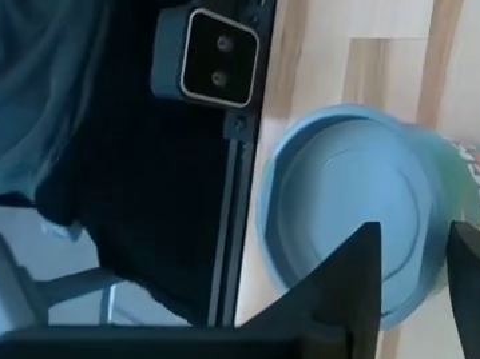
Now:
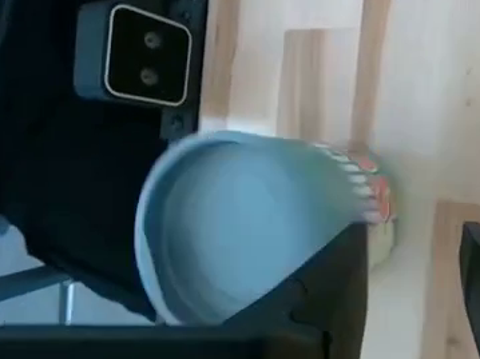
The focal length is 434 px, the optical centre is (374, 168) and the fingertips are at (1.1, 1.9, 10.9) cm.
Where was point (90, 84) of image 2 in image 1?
[166, 85]
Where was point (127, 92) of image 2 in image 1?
[199, 93]
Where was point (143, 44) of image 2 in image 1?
[216, 47]
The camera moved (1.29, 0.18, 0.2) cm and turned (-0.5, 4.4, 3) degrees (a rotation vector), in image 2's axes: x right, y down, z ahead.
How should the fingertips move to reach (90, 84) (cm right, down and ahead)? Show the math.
Match in image 1: (166, 85)
Lens distortion: small, but there's too little parallax to triangulate reliably
Estimated depth: about 19.4 cm
Right of the camera: about -12.9 cm
Down from the camera: about -3.8 cm
Offset = (right, down, depth) - fingertips = (-12.9, -3.8, 19.4) - (1.1, 1.9, 10.9) = (-14.0, -5.7, 8.5) cm
Would closing now pinch that exact spot? no
